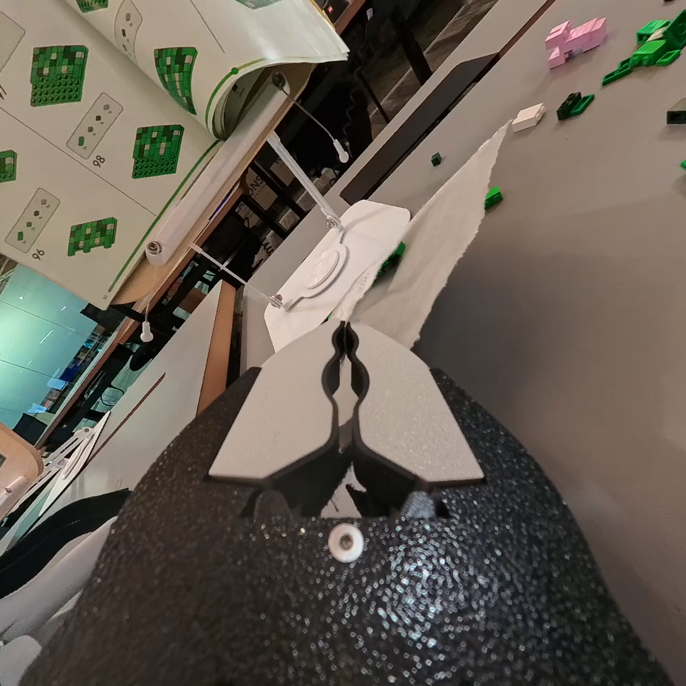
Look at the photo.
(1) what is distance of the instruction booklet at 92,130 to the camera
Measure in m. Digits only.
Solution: 0.238
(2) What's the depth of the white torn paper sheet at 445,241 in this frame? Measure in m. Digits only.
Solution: 0.120
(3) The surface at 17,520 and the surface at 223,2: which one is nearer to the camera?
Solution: surface at 223,2
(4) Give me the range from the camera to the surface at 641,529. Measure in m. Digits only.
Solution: 0.104
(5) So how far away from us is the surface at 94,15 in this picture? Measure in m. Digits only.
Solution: 0.212
